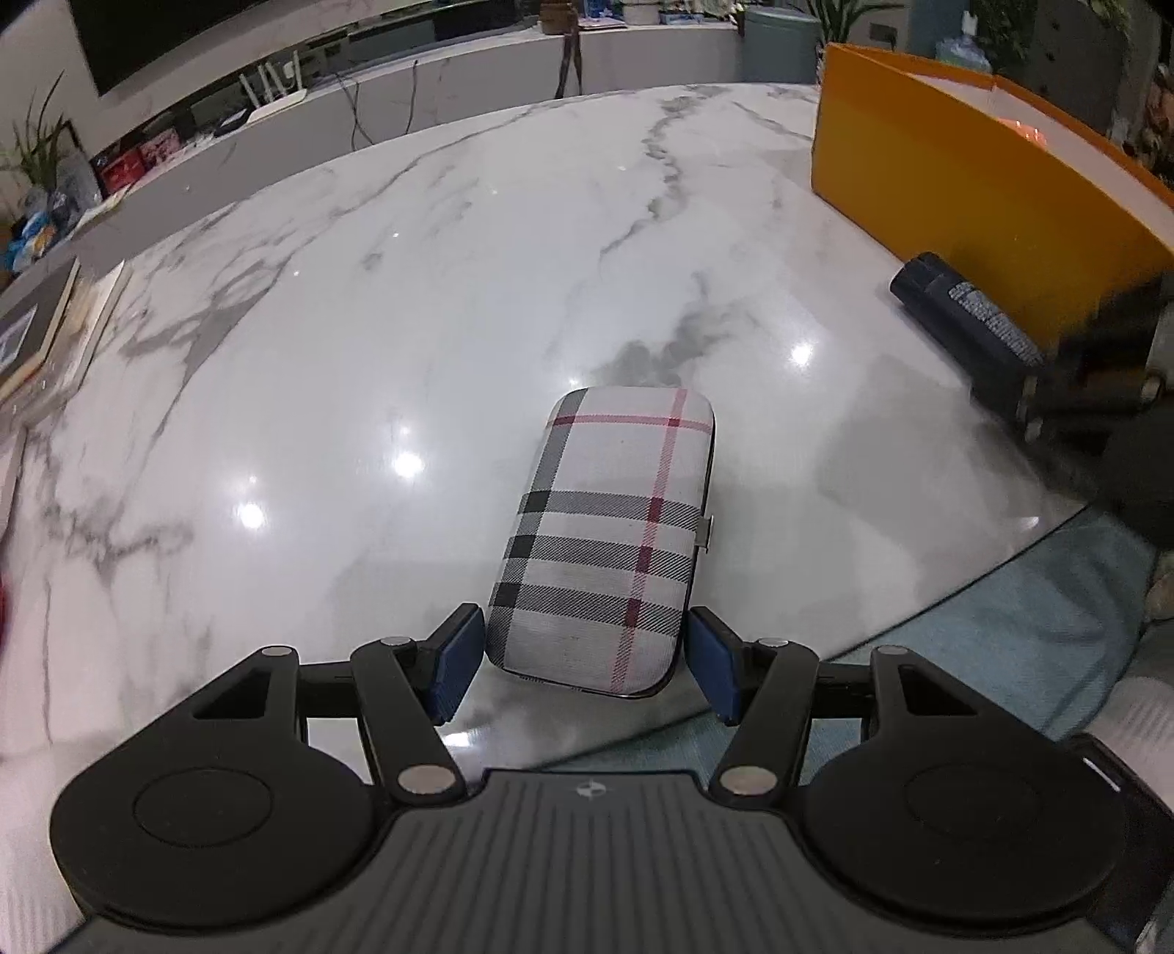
Q1. I'm curious how wide the plaid case seen at (606, 544) is. (Unit: cm)
A1. 5.6 centimeters

Q2. Who's closer to the camera, the white marble table seen at (412, 309) or the black cylinder seen at (969, 323)?
A2. The black cylinder

Q3. closest to cam between the orange box seen at (954, 169) and the plaid case seen at (606, 544)?
A3. The plaid case

